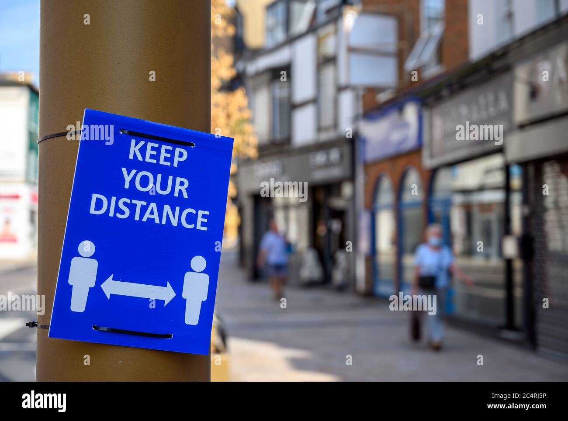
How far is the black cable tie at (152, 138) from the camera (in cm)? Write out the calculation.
Edge pixels: (119, 131), (195, 145)
Actual size ≈ 19.6 cm
Size in the image = √((195 − 119)² + (145 − 131)²) = 77 px
Focal length ≈ 670 px
Distance from the camera = focal length × actual size ÷ size in the image = 670 × 19.6 ÷ 77 = 170.5 cm
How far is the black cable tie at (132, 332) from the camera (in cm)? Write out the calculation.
Edge pixels: (92, 328), (172, 337)
Actual size ≈ 20.3 cm
Size in the image = √((172 − 92)² + (337 − 328)²) = 81 px
Distance from the camera = focal length × actual size ÷ size in the image = 670 × 20.3 ÷ 81 = 167.9 cm
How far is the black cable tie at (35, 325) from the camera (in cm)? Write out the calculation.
Edge pixels: (25, 324), (49, 326)
Actual size ≈ 6.4 cm
Size in the image = √((49 − 25)² + (326 − 324)²) = 24 px
Distance from the camera = focal length × actual size ÷ size in the image = 670 × 6.4 ÷ 24 = 178.7 cm
